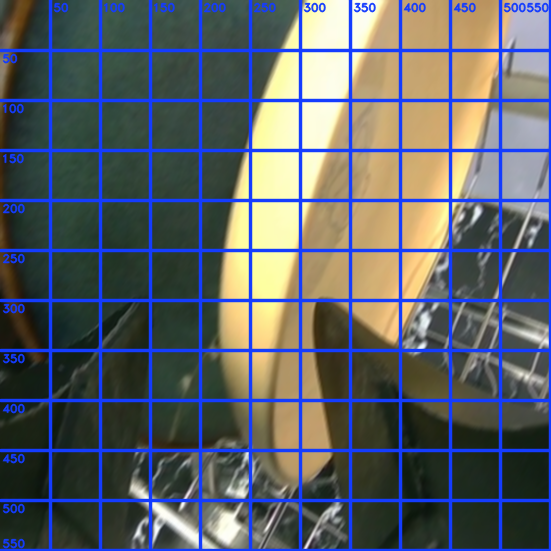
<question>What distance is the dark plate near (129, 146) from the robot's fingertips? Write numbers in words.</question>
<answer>six centimetres</answer>
